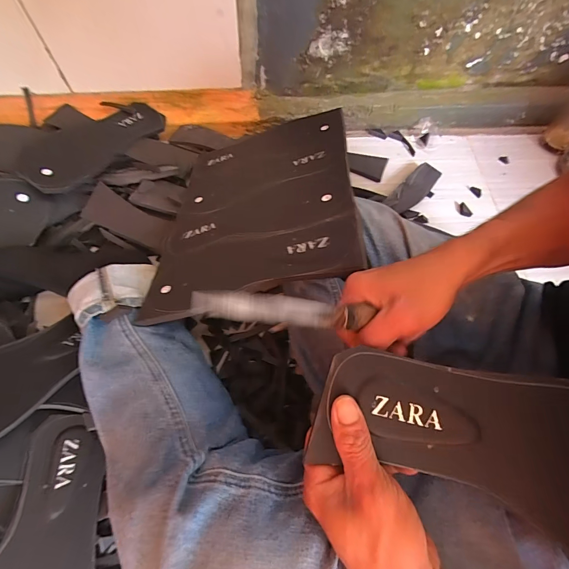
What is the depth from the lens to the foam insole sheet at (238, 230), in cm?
44.5
